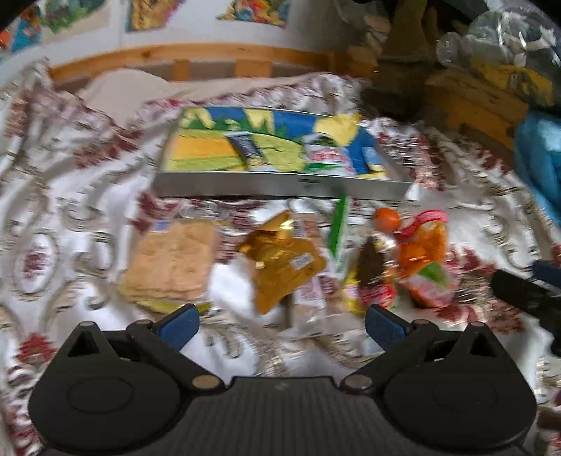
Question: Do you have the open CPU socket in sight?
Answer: Nope.

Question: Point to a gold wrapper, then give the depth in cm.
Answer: [284, 261], 20 centimetres

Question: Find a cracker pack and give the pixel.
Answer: [172, 260]

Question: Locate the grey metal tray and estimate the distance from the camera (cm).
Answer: [281, 188], 31 centimetres

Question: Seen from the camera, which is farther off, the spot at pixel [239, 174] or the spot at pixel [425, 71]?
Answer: spot at pixel [425, 71]

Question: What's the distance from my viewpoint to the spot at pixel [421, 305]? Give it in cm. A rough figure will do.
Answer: 21

